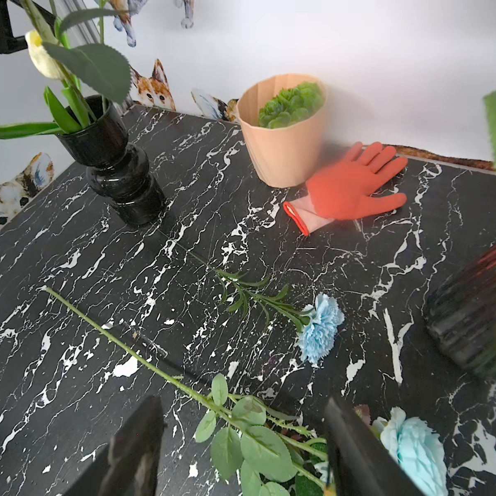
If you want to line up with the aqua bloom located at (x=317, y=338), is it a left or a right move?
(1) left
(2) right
(2) right
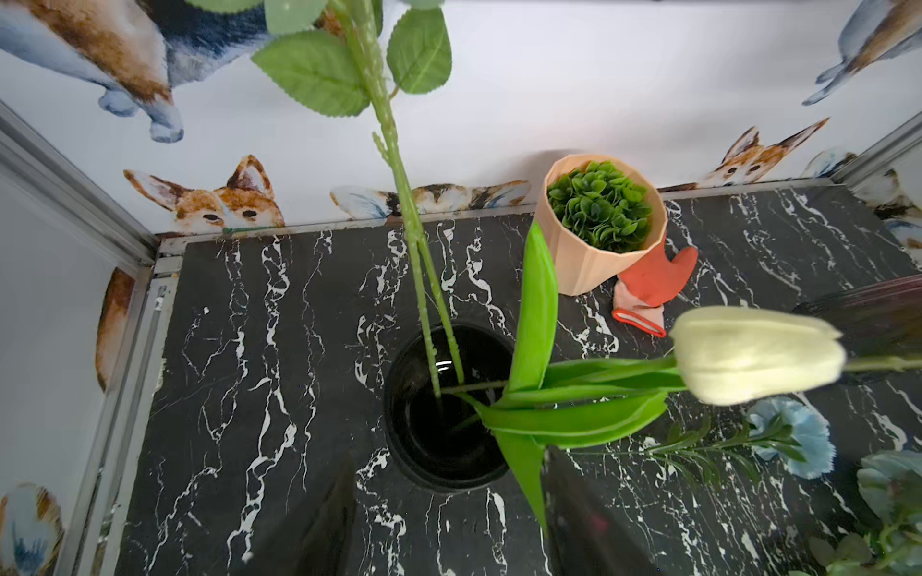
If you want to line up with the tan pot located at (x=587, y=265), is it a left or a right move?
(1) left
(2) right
(2) right
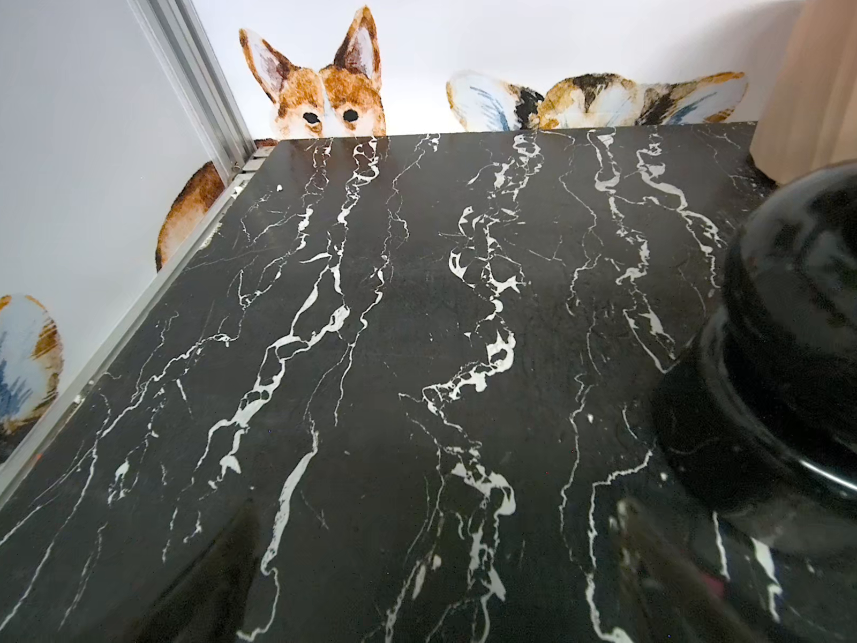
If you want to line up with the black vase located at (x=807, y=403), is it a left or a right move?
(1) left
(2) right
(2) right
